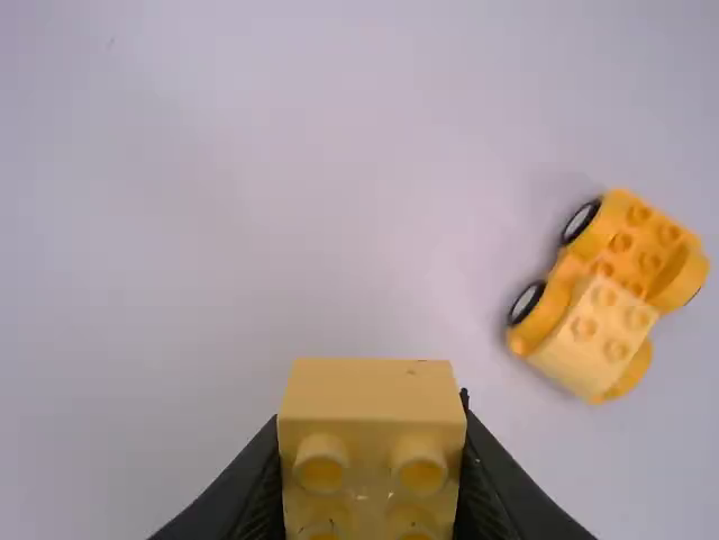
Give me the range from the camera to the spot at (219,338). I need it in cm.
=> 23.2
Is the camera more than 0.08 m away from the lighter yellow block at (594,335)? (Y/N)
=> Y
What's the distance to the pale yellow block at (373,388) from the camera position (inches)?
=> 3.4
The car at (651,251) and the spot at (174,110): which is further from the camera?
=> spot at (174,110)
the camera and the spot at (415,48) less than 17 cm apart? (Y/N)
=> N
